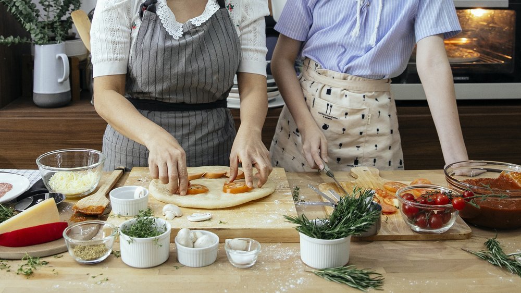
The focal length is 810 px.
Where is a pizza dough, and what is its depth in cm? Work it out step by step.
Location: (212, 194)
Edge pixels: (149, 192), (274, 190)
Apparent span = √((274 − 149)² + (192 − 190)²) = 125 px
True span ≈ 27.3 cm
Distance from the camera = focal length × true span / apparent span = 810 × 27.3 / 125 = 176.9 cm
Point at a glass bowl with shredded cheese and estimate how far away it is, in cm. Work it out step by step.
Location: (71, 170)
Edge pixels: (39, 171), (102, 169)
Apparent span = √((102 − 39)² + (171 − 169)²) = 63 px
True span ≈ 14.3 cm
Distance from the camera = focal length × true span / apparent span = 810 × 14.3 / 63 = 183.9 cm
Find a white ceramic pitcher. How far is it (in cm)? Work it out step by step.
Location: (51, 76)
Edge pixels: (50, 44), (51, 107)
Apparent span = √((51 − 50)² + (107 − 44)²) = 63 px
True span ≈ 20.7 cm
Distance from the camera = focal length × true span / apparent span = 810 × 20.7 / 63 = 266.1 cm
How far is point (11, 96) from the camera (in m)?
2.803
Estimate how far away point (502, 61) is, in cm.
280.0
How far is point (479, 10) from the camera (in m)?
2.745
